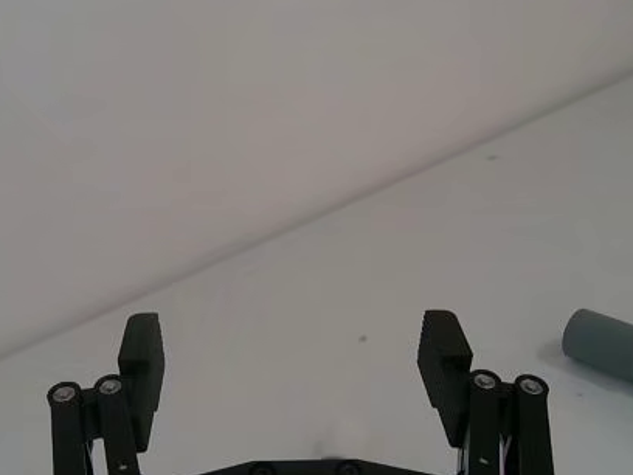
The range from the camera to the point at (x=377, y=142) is 594 mm.
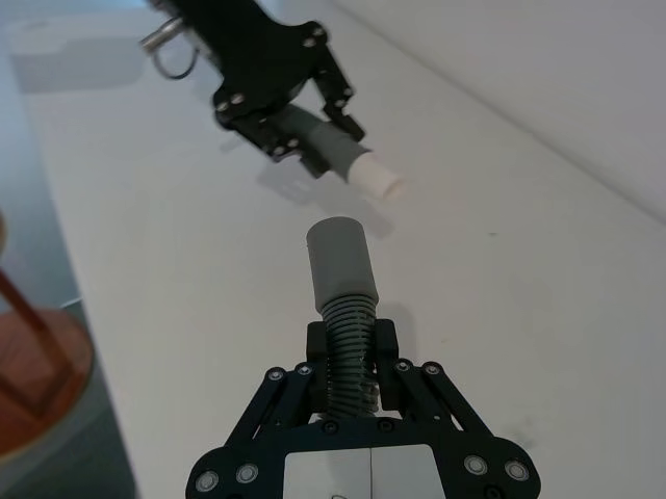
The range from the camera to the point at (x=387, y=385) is 149 mm.
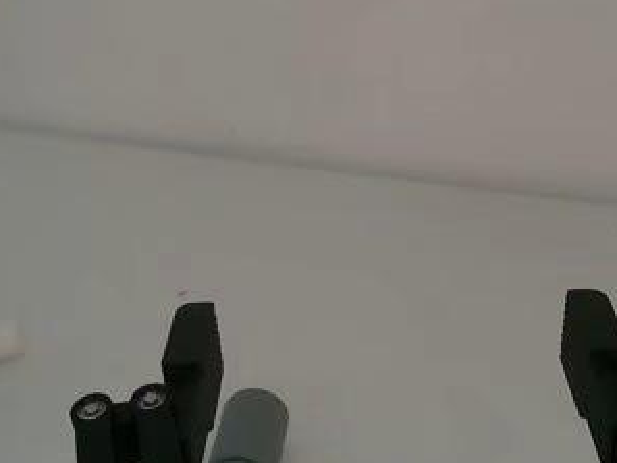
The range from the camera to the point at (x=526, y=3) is 499 mm.
